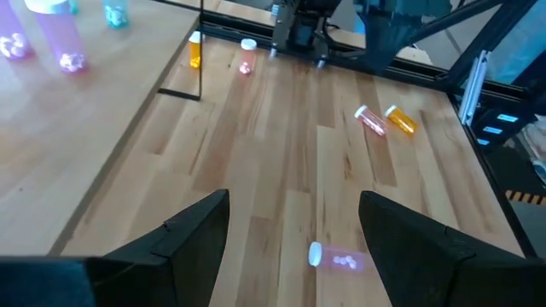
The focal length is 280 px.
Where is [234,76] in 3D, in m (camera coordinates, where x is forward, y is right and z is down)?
(0.518, -0.076, -0.149)

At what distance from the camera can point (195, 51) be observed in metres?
0.50

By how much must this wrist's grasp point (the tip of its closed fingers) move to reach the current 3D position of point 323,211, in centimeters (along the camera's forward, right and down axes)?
(26.7, 5.7, 5.6)

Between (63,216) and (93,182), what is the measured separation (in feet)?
0.09

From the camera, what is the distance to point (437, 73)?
0.64 m

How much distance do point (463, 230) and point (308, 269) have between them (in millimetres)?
251

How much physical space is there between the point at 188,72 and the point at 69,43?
279 mm

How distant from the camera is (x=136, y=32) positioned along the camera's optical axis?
0.30 metres

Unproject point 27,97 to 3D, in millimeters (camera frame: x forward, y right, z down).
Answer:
(217, -196, -46)

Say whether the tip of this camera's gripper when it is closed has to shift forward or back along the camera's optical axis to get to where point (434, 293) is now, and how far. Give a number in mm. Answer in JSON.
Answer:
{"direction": "back", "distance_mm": 42}

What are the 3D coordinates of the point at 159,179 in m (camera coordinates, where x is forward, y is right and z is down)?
(0.358, -0.149, 0.031)

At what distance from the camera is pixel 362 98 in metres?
0.56

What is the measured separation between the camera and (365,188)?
414 mm

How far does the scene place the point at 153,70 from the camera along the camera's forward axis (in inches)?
10.46

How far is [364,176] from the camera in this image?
42.9cm

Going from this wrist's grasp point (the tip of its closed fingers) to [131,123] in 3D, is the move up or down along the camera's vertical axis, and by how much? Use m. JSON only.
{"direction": "up", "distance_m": 0.046}

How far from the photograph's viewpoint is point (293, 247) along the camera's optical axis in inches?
13.28

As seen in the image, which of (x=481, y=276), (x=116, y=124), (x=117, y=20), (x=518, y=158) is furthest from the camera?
(x=518, y=158)

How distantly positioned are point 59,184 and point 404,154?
474mm

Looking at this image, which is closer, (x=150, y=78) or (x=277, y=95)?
(x=150, y=78)

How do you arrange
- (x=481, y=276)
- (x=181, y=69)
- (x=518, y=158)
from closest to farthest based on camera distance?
(x=481, y=276)
(x=181, y=69)
(x=518, y=158)

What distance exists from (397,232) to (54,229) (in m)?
0.19

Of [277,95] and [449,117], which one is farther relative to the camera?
[449,117]

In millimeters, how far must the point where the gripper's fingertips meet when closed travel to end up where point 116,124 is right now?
180

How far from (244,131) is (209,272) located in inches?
14.40

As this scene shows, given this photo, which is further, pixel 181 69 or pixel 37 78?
pixel 181 69

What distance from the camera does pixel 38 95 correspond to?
22.0 cm
